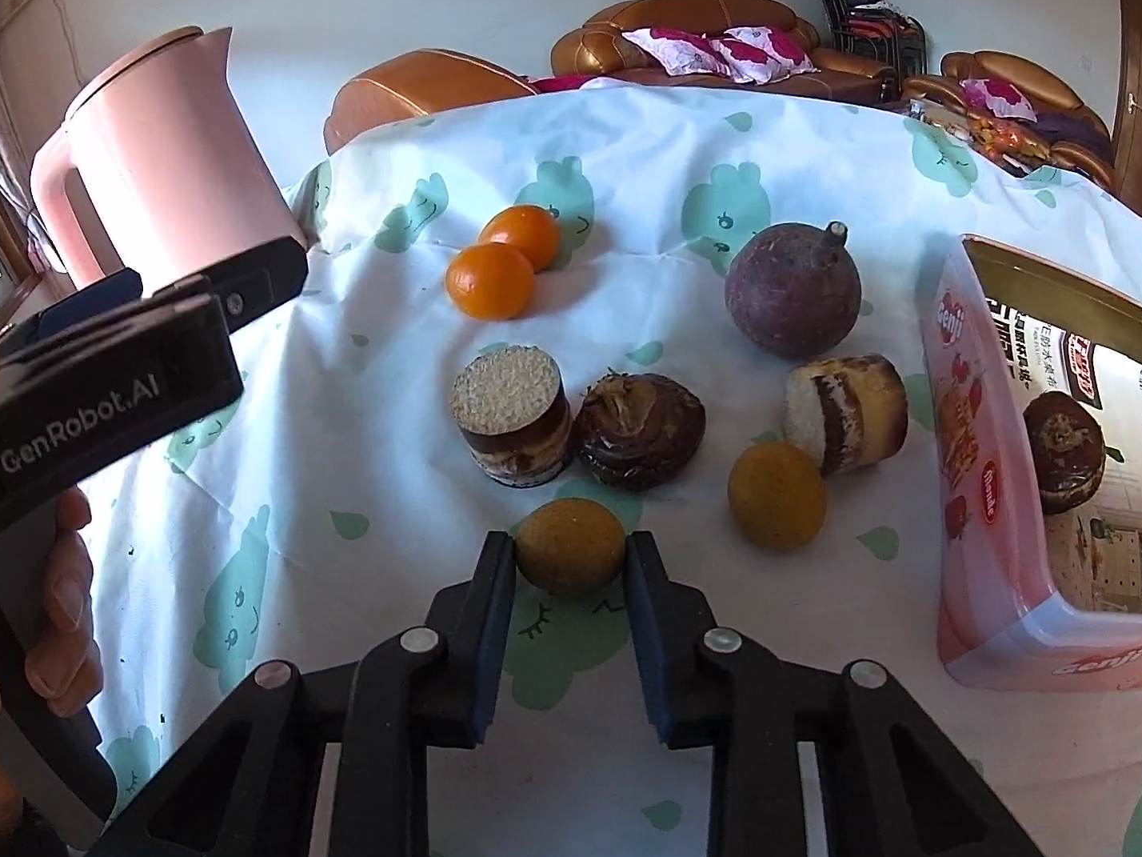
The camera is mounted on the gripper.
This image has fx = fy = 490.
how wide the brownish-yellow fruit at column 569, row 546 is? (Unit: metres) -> 0.026 m or so.
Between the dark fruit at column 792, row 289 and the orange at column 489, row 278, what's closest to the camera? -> The dark fruit is nearer.
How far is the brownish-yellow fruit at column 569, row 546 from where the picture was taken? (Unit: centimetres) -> About 11.1 cm.
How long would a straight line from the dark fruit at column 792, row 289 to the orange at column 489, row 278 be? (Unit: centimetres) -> About 11.7 cm apart.
